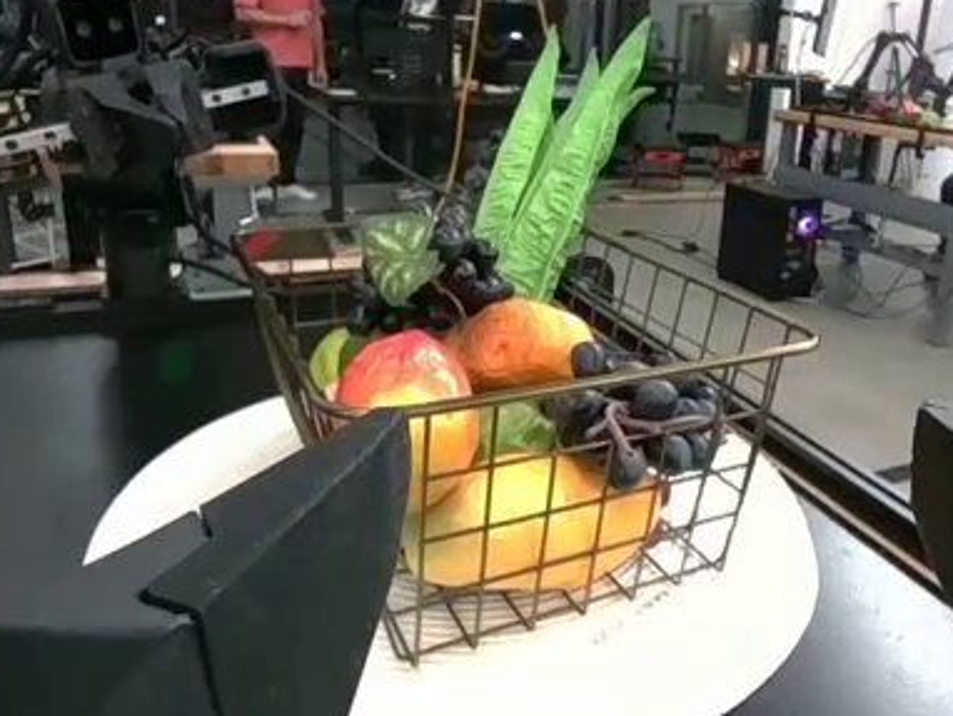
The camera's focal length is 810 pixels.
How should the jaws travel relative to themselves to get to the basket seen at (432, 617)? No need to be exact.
Left: 8 cm, down: 19 cm and forward: 18 cm.

